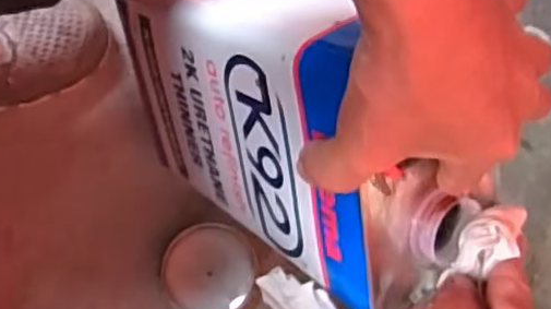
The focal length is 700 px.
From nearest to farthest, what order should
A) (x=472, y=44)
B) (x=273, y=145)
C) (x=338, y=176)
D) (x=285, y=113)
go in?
(x=472, y=44)
(x=338, y=176)
(x=285, y=113)
(x=273, y=145)

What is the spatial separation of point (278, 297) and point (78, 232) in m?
0.254

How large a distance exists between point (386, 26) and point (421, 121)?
44 mm

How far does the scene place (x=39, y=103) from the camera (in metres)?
0.637

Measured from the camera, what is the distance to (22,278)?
1.944 feet

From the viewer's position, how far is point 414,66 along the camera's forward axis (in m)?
0.258

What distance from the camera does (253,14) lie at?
385 millimetres

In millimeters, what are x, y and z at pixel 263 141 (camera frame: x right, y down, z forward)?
(-7, -8, 402)

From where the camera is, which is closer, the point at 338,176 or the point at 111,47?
the point at 338,176

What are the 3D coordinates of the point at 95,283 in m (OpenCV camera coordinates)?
(-0.152, 0.108, 0.591)

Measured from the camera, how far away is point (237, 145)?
1.396 ft

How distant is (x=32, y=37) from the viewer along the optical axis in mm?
616

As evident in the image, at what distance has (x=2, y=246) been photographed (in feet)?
1.974

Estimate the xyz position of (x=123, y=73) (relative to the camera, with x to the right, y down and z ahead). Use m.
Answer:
(-0.143, -0.076, 0.649)

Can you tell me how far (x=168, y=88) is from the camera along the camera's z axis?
473 mm

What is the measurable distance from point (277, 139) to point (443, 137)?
12.2cm

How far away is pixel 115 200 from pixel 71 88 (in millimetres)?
116

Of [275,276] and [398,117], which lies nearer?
[398,117]

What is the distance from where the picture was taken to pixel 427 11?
24.3cm

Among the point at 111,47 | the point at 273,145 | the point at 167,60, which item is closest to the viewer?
the point at 273,145

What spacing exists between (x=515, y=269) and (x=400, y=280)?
0.208 feet

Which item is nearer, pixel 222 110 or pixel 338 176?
pixel 338 176

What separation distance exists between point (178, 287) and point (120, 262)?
0.056m
